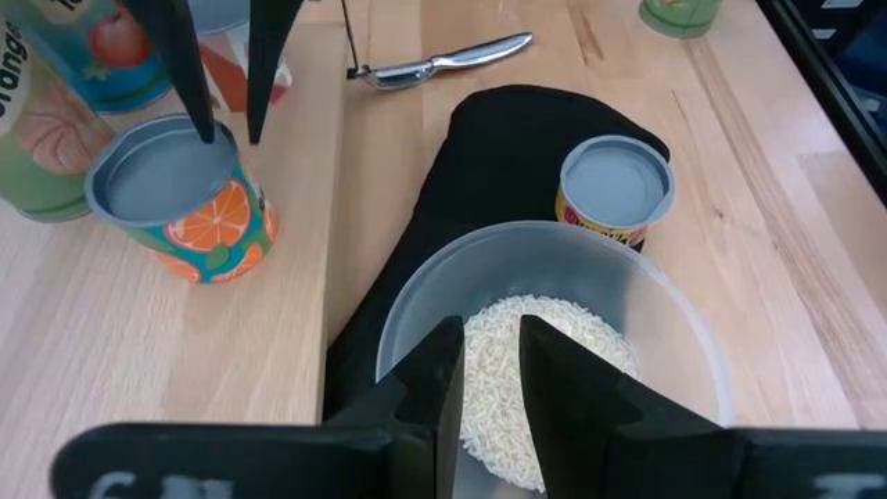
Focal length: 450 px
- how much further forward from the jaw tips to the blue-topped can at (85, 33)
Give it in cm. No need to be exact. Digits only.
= 18
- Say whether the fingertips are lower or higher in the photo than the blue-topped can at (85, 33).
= lower
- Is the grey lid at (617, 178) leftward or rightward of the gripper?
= right
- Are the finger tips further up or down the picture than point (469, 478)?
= up
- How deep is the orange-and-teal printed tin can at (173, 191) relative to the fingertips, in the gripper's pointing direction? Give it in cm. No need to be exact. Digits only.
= 10
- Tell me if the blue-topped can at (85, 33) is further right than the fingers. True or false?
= false
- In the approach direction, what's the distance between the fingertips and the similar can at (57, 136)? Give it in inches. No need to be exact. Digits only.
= 5
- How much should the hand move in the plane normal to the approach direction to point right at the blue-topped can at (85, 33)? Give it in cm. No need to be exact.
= left: 21; up: 9
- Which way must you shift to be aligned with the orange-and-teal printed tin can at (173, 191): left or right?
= left
